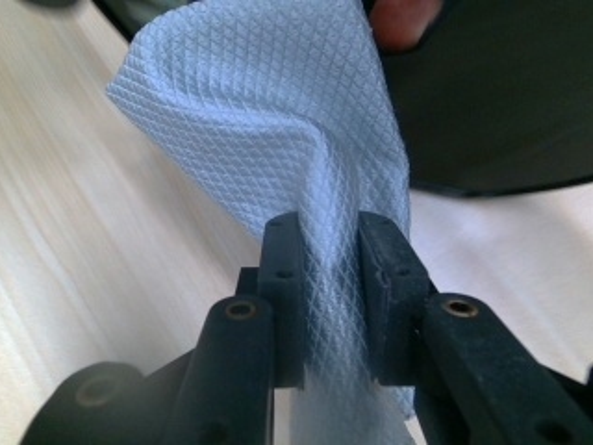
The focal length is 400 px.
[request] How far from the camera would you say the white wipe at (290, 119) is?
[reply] 9.4 cm
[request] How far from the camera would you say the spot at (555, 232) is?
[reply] 16.8 cm
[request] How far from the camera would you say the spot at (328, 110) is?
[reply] 9.7 cm
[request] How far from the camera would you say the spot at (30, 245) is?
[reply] 16.4 cm
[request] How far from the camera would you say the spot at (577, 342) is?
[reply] 15.9 cm
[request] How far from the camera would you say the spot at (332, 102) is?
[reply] 9.6 cm
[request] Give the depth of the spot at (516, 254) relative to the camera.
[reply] 16.6 cm
